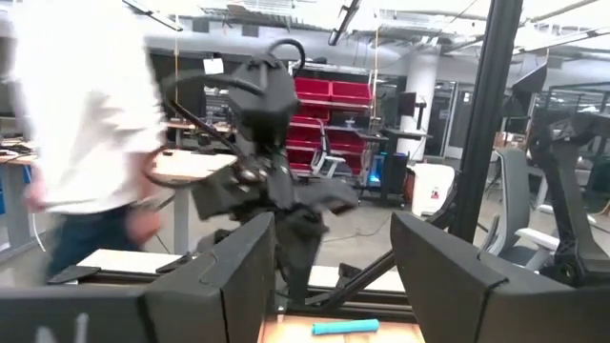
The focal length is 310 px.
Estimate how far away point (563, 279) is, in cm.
58.0
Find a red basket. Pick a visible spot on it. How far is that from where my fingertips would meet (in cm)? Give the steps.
Where the fingertips would meet: pixel (336, 228), depth ≈ 11.0 cm
Red basket: pixel (348, 91), depth ≈ 461.4 cm
Forward = object depth − fingertip depth = 461.4 − 11.0 = 450.4 cm
Right of the fingertips ≈ 60.1 cm
Down from the fingertips ≈ -124.7 cm
Distance = √(forward² + right² + down²) = √(450.4² + 60.1² + (-124.7)²) = 471.2 cm
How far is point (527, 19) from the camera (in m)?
4.116
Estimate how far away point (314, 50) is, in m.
4.932
